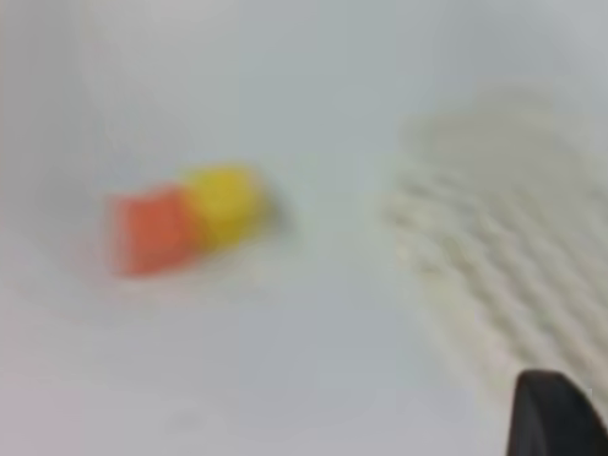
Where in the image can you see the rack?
[538,249]

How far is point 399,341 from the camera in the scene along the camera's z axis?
41.8cm

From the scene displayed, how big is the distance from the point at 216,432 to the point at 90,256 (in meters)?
0.13

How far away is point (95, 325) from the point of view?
1.323ft

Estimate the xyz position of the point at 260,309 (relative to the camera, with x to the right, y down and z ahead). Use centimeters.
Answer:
(-2.4, 4.6, 41.9)

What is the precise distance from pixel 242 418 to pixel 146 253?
4.02 inches

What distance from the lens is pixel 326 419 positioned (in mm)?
383

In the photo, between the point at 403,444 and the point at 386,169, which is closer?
the point at 403,444

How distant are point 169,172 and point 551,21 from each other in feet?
1.10

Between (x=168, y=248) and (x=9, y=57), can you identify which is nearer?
(x=168, y=248)

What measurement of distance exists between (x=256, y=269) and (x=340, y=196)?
85 mm

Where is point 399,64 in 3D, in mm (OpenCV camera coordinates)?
(74, -128, 585)

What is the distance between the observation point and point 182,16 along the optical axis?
1.913 ft

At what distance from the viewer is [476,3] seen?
0.65 meters

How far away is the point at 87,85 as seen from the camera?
1.709 ft

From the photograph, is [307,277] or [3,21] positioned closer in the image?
[307,277]

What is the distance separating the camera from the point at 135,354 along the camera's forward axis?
0.39m

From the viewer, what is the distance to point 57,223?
1.461 feet
